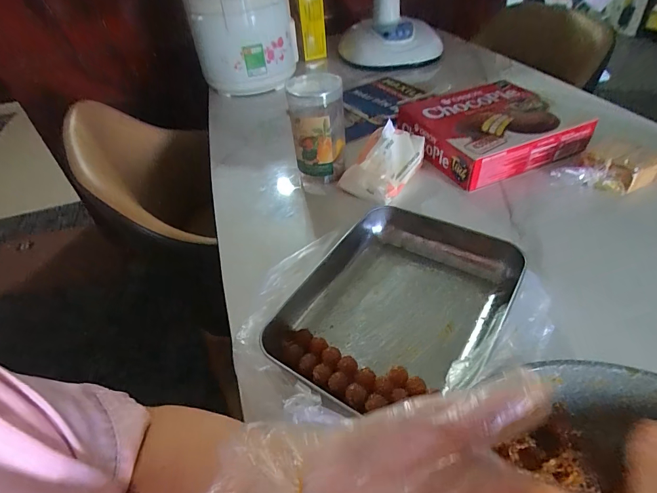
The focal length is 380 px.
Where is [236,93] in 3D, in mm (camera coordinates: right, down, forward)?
(-232, -386, 947)

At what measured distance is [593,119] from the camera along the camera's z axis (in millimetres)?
590

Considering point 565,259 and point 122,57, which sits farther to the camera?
point 122,57

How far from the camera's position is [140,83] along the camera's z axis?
1198 mm

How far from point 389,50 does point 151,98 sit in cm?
78.7

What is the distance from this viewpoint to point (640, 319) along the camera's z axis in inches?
17.38

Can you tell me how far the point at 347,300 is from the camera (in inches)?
17.20

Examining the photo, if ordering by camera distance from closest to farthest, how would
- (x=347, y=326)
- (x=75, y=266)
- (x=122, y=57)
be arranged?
(x=347, y=326), (x=122, y=57), (x=75, y=266)

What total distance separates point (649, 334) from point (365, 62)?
87.7 cm

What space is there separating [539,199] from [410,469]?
50.9 centimetres

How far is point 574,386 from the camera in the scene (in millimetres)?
294

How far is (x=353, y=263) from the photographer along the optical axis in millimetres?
462

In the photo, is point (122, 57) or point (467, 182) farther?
point (122, 57)

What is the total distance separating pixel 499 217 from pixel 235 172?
0.45 metres

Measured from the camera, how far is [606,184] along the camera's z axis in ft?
1.77

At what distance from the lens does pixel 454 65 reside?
39.49 inches

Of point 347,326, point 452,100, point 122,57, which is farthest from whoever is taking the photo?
point 122,57

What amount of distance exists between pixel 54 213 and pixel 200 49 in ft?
4.83

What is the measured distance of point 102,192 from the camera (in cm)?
55.5

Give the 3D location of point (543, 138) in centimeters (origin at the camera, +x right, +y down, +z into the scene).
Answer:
(32.7, -16.5, 57.3)

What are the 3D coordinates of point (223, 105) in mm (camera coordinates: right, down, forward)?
(-283, -380, 1017)

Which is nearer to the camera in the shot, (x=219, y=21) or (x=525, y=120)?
(x=525, y=120)

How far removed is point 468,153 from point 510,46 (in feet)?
2.86
